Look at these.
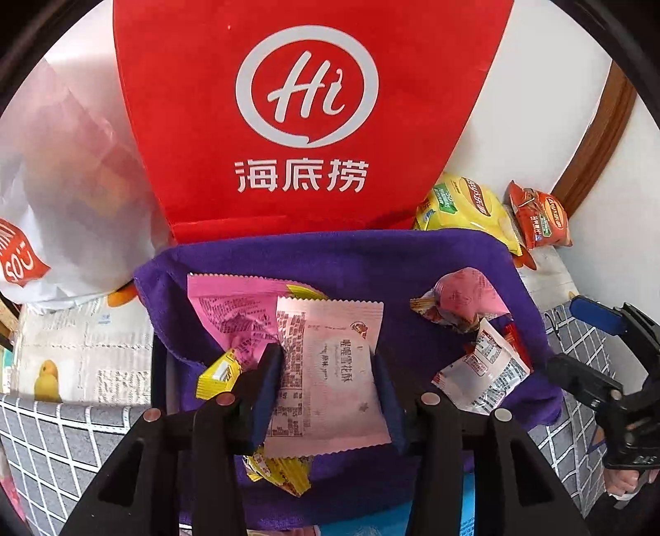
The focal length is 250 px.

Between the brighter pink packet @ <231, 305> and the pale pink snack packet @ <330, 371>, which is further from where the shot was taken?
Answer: brighter pink packet
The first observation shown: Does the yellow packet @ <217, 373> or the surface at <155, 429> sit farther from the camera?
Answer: yellow packet @ <217, 373>
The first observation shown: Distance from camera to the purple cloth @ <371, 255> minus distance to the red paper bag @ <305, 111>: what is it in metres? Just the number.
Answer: 0.100
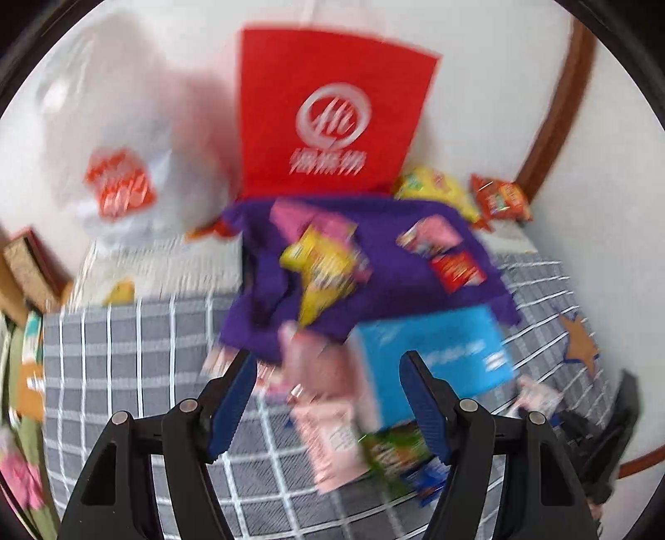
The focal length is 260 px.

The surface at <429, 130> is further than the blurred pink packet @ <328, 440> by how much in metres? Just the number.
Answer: 0.220
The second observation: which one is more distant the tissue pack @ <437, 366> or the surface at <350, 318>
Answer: surface at <350, 318>
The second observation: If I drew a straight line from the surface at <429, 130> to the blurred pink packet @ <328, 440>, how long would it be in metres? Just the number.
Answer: 0.515
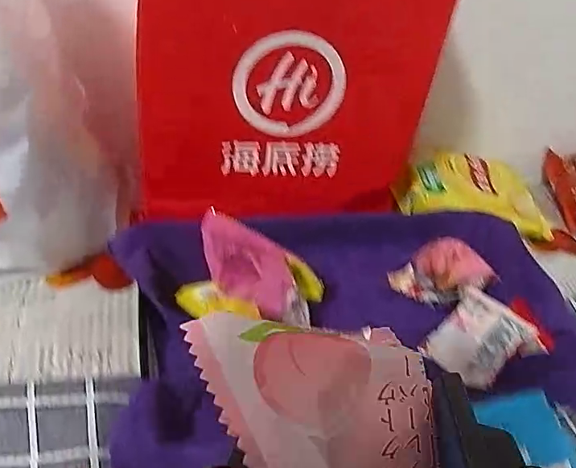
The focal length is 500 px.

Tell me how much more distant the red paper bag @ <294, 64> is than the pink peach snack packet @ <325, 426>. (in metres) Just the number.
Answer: 0.260
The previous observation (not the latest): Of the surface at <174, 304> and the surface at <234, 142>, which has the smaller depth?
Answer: surface at <174, 304>
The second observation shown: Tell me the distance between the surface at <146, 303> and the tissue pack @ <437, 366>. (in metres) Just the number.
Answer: 0.298
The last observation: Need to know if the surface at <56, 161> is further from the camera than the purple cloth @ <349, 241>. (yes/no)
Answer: no
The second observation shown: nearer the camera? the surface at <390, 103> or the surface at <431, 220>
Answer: surface at <390, 103>
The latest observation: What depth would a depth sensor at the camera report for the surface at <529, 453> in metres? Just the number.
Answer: 0.235
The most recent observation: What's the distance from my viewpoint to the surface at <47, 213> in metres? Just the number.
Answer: 0.345
